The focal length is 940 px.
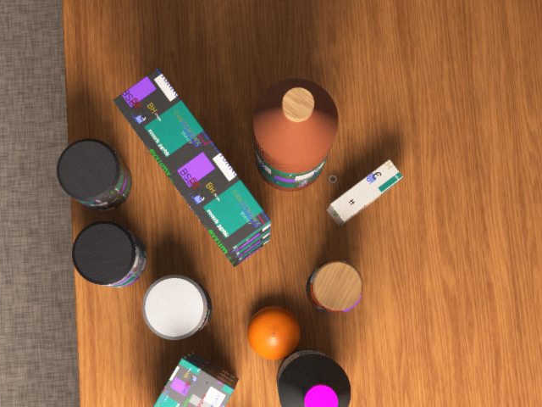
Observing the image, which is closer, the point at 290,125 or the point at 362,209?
the point at 290,125

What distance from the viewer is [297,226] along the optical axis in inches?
46.87

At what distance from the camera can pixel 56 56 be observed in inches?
76.40

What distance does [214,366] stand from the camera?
44.53 inches

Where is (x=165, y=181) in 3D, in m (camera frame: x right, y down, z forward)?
(-0.134, -0.027, 1.196)

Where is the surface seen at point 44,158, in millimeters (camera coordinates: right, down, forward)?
(-463, -91, 1916)

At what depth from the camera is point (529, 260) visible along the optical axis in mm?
1187

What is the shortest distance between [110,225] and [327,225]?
0.915 feet

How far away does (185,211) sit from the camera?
1.19 metres

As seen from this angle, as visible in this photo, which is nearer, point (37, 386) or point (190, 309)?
point (190, 309)

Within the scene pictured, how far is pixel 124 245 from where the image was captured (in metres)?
1.08

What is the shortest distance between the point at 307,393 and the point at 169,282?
0.868ft

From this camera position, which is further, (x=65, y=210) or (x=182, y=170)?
(x=65, y=210)

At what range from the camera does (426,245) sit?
1.19 m

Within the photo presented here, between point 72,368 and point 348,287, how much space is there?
0.98 metres

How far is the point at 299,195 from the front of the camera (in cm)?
119.5

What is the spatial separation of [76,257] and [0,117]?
3.098ft
